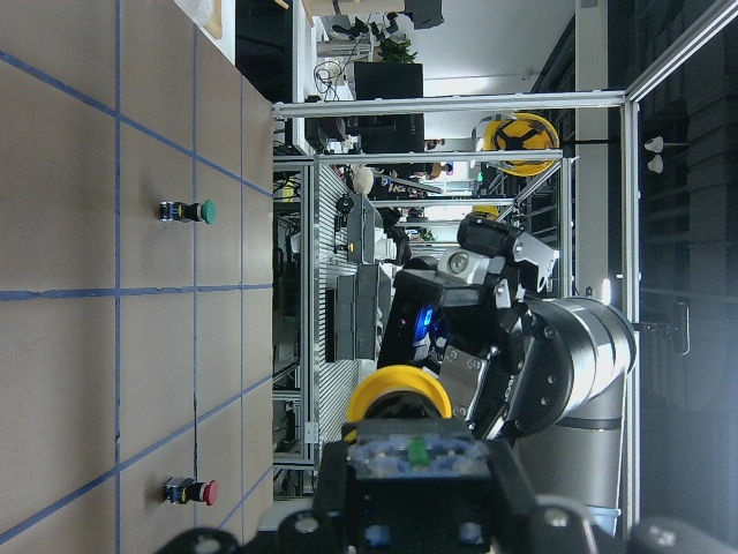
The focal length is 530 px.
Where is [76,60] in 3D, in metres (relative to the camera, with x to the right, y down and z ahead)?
(-0.356, -0.263, 0.642)

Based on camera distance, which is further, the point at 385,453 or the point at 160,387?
the point at 160,387

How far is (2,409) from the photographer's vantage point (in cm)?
53.1

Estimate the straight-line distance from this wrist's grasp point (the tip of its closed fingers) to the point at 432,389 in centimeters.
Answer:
4.0

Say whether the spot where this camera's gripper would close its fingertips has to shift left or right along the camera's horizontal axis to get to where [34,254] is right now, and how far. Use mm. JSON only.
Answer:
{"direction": "left", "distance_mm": 376}

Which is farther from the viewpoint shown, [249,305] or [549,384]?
[249,305]

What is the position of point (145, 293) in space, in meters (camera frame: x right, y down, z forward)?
(-0.338, 0.022, 0.798)

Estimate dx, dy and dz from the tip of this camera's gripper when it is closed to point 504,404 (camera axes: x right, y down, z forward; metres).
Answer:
(0.052, 0.003, 0.100)

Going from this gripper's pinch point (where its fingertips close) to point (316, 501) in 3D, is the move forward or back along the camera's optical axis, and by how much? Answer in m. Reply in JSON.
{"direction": "back", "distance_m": 0.037}

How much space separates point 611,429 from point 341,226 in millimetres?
2135

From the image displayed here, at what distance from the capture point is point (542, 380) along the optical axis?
0.275 metres

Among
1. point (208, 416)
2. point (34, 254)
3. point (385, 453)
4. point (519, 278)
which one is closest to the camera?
point (385, 453)

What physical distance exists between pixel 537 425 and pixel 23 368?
532 mm

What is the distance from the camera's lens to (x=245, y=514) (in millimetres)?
1225

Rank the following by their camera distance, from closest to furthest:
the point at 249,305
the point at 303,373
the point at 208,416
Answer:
the point at 208,416 < the point at 249,305 < the point at 303,373

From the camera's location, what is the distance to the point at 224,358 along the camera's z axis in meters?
1.101

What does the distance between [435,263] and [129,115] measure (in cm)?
68.0

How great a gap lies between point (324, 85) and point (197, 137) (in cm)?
145.1

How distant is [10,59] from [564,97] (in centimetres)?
121.5

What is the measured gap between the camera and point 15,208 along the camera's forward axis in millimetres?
548

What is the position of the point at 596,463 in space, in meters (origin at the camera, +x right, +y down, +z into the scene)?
(0.161, 0.132, 0.383)

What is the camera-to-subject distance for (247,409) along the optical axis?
1243 mm

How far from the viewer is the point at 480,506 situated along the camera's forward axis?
12.9 cm

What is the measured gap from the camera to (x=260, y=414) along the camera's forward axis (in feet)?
4.357

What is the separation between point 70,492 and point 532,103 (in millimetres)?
1294

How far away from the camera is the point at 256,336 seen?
131.0 centimetres

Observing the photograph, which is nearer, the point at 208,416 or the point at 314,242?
the point at 208,416
